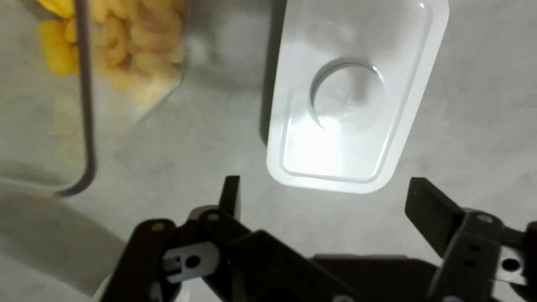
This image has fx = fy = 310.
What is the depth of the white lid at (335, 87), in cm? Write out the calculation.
True span ≈ 12.3 cm
Endpoints: (275, 80), (421, 99)
Span in pixels = √((421 - 275)² + (99 - 80)²) = 147 px
Distance = focal length · true span / span in pixels = 310 · 12.3 / 147 = 25.9 cm
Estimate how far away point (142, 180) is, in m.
0.309
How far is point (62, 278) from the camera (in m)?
0.381
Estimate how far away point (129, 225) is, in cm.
33.8
